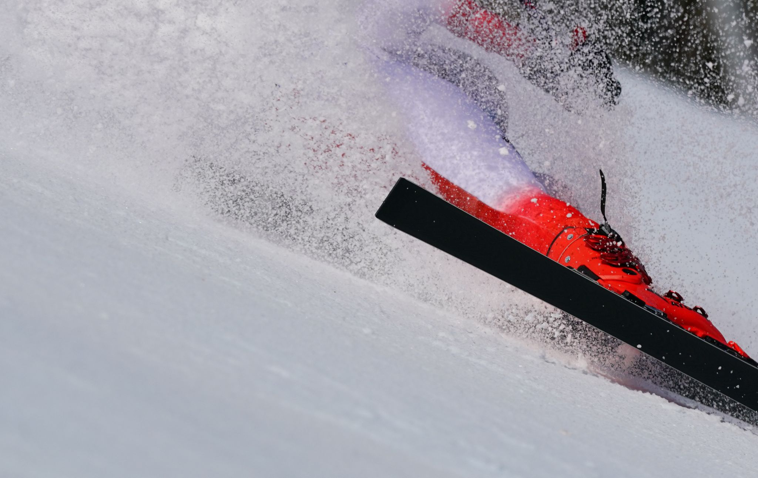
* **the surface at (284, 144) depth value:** 1278 millimeters.
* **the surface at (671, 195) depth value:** 1420 millimeters.
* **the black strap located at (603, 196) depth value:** 1233 millimeters.
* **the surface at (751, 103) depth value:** 1496 millimeters.
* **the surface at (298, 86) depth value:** 1267 millimeters.
